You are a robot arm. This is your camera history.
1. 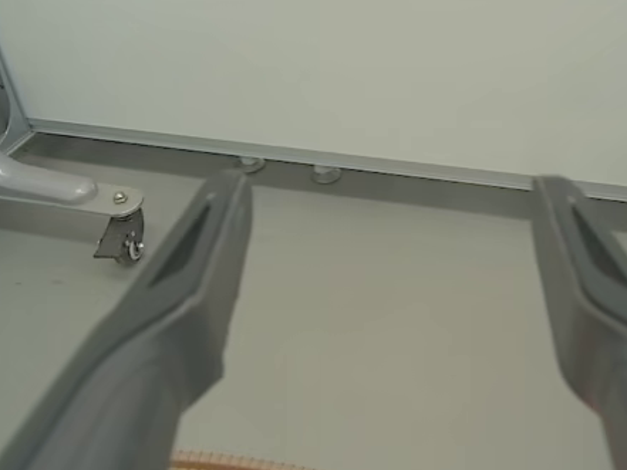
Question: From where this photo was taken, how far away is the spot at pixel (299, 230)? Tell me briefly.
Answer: About 764 millimeters.

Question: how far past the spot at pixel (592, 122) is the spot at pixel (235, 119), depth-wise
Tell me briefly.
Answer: 124 millimeters more distance.

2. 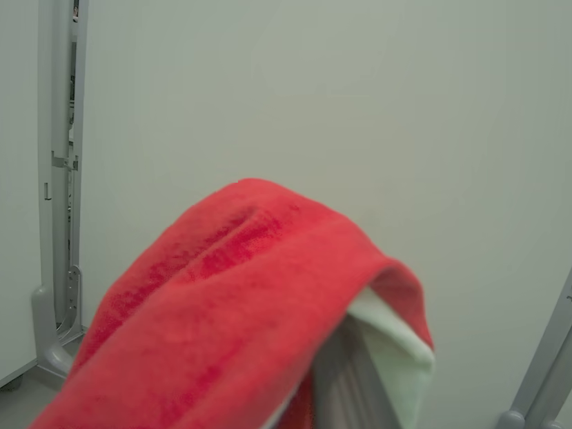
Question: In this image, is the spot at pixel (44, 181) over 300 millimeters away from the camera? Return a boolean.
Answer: true

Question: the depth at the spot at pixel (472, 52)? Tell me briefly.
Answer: The camera is 467 millimeters from the spot at pixel (472, 52).

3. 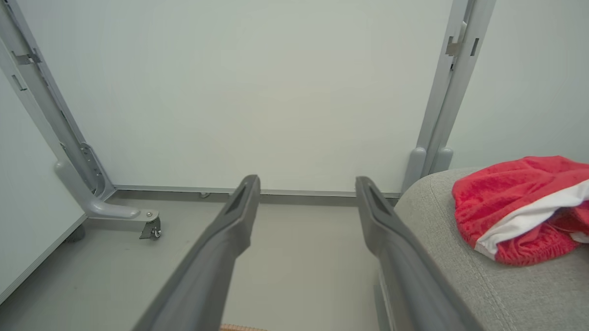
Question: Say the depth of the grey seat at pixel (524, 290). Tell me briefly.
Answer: 193 millimeters from the camera.

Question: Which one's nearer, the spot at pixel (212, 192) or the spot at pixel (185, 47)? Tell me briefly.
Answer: The spot at pixel (185, 47), it seems.

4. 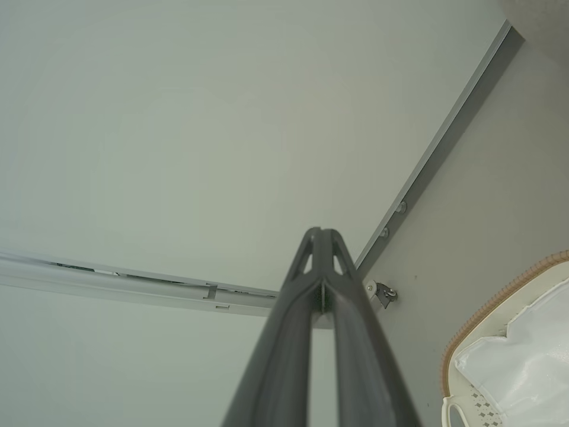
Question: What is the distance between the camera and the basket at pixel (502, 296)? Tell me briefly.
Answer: Around 315 millimeters.

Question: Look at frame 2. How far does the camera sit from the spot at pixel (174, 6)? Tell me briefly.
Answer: Approximately 544 millimeters.

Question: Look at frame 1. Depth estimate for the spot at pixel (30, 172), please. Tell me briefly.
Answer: It's about 734 millimeters away.

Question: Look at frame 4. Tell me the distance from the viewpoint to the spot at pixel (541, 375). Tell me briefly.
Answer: That's 318 millimeters.

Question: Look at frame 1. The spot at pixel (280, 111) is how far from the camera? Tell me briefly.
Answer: I'd estimate 727 millimeters.

